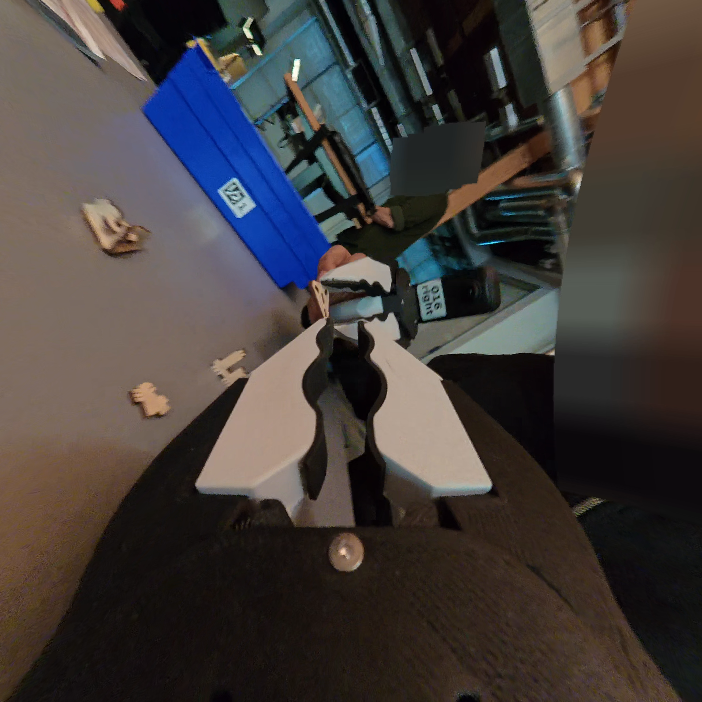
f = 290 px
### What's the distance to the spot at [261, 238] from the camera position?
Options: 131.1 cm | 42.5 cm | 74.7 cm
42.5 cm

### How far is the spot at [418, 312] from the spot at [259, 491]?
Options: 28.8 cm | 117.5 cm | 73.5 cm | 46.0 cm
28.8 cm

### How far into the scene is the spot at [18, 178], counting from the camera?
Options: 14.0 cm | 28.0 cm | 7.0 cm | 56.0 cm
14.0 cm

